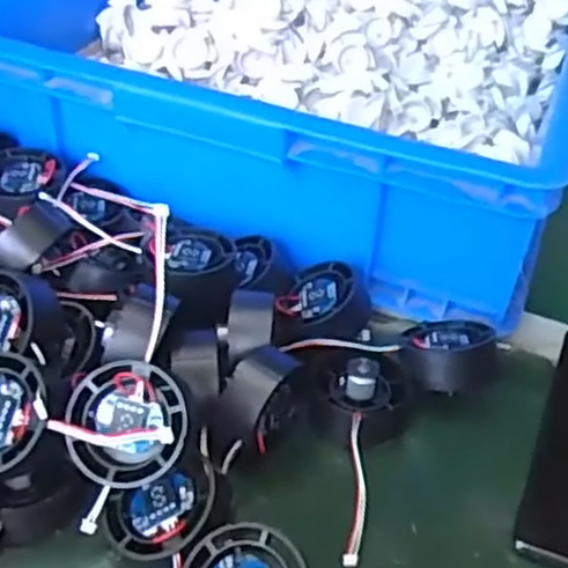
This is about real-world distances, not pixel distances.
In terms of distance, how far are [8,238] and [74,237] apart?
5.2cm

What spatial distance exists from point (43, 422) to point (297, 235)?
0.218 meters

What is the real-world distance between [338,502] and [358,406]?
0.178ft

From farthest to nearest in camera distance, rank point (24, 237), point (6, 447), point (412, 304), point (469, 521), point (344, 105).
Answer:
1. point (344, 105)
2. point (412, 304)
3. point (24, 237)
4. point (469, 521)
5. point (6, 447)

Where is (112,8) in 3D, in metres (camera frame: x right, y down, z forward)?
(-0.142, -0.229, 0.676)

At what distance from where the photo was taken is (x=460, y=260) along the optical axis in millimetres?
478

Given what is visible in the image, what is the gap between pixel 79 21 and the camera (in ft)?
2.192

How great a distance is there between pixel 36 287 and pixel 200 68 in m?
0.294

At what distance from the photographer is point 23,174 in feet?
1.669

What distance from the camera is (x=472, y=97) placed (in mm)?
667

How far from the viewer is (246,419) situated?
0.396 m

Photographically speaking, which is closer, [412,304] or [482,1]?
[412,304]

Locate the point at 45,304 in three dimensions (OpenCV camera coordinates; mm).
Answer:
(-118, 10, 410)

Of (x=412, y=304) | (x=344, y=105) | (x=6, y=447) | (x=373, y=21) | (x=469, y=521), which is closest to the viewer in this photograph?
(x=6, y=447)

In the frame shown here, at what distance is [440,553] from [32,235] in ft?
0.890

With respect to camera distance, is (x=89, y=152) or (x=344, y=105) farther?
(x=344, y=105)

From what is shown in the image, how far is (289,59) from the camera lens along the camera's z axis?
65.9 cm

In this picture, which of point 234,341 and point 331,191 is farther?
point 331,191

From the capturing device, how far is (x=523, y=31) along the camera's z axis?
0.741 meters

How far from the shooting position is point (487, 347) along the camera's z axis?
1.456 feet

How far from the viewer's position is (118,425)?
359 millimetres

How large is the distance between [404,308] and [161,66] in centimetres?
29.6

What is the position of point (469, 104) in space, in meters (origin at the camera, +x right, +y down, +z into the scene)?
(0.152, -0.148, 0.666)
